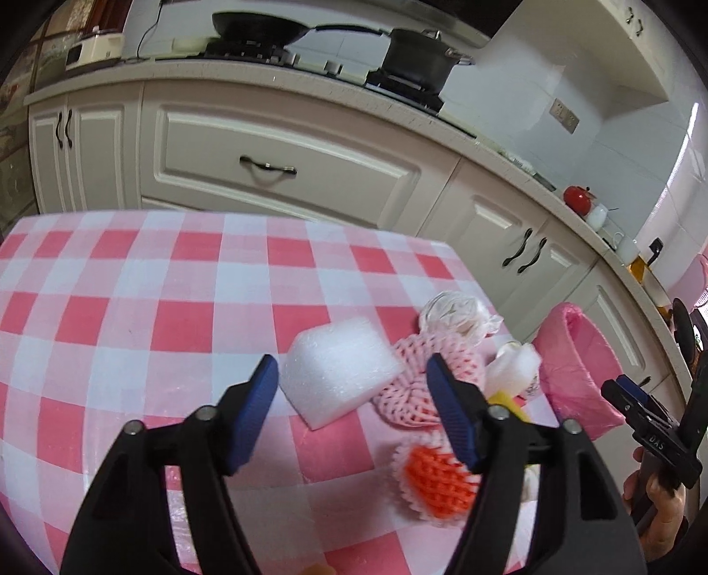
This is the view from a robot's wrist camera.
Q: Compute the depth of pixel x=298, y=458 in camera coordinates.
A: I'd estimate 16.9 centimetres.
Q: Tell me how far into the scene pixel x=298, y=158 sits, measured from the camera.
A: It's roughly 50.3 centimetres from the lens.
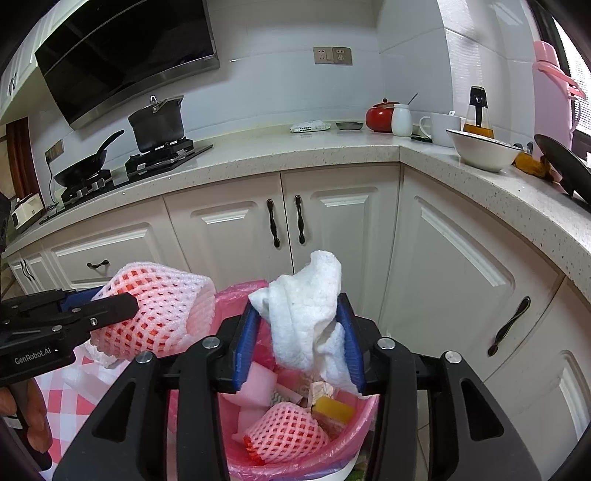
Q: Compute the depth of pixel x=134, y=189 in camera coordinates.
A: I'd estimate 43.3 centimetres.
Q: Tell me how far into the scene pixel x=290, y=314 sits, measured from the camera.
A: It's roughly 9.6 centimetres from the lens.
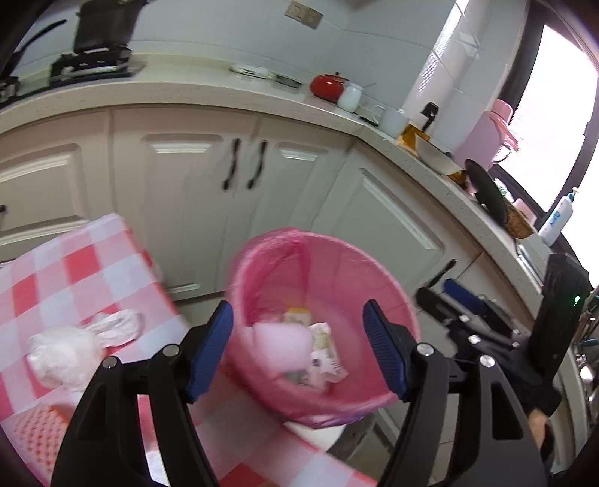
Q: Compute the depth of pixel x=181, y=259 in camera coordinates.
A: I'd estimate 60.1 centimetres.
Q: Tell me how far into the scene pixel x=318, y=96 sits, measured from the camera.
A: It's roughly 77.3 centimetres from the lens.
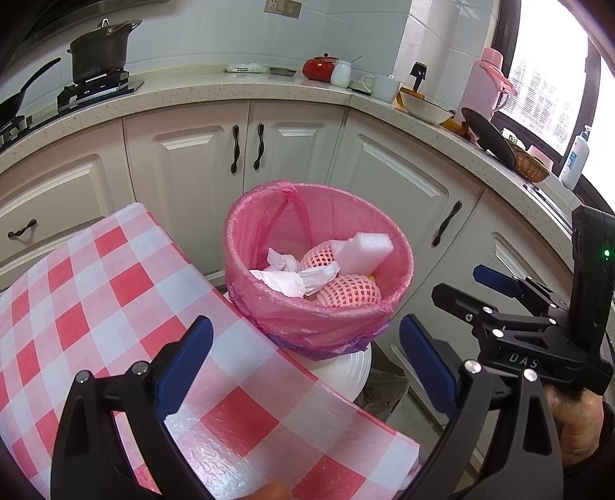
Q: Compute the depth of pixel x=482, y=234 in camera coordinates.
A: I'd estimate 40.0 centimetres.
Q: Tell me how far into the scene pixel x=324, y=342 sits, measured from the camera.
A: It's roughly 24.5 centimetres from the lens.
